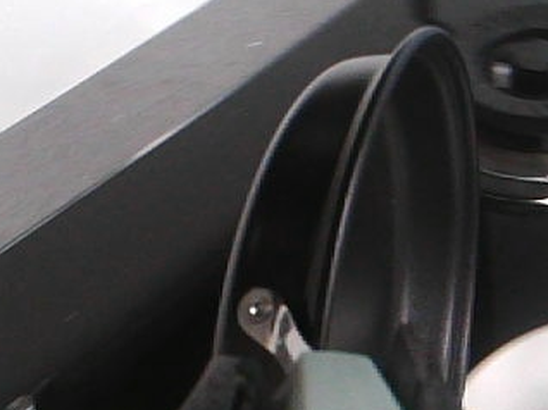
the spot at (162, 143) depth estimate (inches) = 22.1
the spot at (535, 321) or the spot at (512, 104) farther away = spot at (512, 104)
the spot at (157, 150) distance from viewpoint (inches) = 22.0
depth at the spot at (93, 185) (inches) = 21.4
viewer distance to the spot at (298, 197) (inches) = 6.0
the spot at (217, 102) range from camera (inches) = 23.1
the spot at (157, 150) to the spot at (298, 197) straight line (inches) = 16.3
